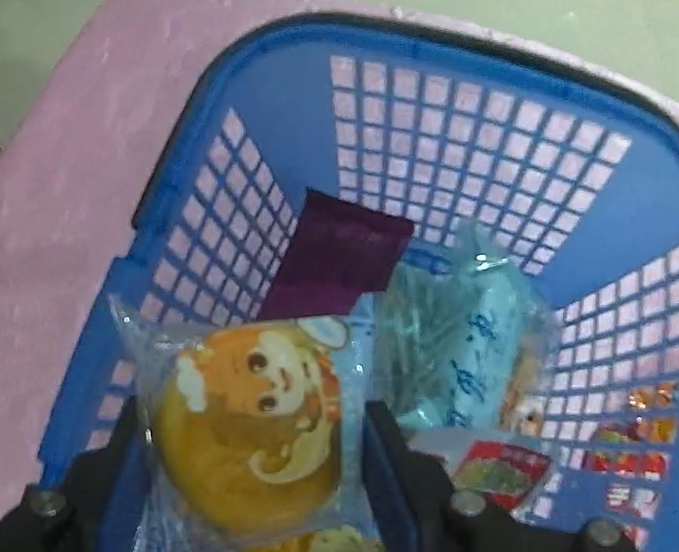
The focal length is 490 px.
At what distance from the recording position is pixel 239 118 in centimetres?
16.0

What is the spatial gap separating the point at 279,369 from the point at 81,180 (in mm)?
244

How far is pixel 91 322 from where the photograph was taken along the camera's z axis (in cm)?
12.2

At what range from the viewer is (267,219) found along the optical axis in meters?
0.206

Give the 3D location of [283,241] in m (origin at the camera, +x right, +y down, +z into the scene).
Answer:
(-0.026, -0.016, 0.225)

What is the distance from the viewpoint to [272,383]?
0.350ft

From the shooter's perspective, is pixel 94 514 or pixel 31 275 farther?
pixel 31 275

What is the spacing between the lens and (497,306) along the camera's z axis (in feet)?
0.576

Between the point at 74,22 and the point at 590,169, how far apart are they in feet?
3.973

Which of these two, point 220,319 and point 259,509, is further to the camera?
point 220,319

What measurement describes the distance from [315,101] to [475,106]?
60 mm

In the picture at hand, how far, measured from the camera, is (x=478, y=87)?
149 millimetres

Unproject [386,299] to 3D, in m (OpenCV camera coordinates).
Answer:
(0.020, 0.009, 0.198)

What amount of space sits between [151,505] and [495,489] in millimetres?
126

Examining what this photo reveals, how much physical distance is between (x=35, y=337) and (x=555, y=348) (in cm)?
28.3

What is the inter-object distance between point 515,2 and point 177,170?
991mm

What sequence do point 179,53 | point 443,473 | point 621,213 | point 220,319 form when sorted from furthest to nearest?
point 179,53
point 220,319
point 621,213
point 443,473

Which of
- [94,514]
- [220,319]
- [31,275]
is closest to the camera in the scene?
[94,514]

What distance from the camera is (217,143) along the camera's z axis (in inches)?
6.04

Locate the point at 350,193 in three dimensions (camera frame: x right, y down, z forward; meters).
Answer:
(0.006, -0.039, 0.230)

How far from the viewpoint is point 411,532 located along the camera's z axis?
0.073 metres

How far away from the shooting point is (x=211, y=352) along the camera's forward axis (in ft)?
0.349

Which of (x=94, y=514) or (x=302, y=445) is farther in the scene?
(x=302, y=445)
